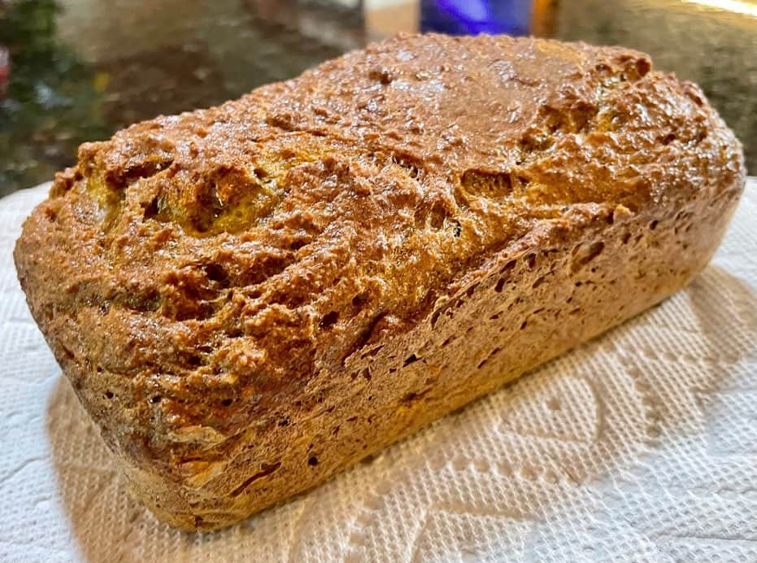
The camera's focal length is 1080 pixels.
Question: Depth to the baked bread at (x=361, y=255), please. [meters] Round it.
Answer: 0.29 m.

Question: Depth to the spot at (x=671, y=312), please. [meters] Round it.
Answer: 0.36 m.

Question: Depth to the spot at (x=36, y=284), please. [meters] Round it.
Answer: 0.31 m.

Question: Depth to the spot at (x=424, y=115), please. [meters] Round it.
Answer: 0.33 m.

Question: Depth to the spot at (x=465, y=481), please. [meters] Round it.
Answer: 0.31 m.

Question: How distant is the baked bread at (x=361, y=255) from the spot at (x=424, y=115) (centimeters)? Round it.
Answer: 6 cm.

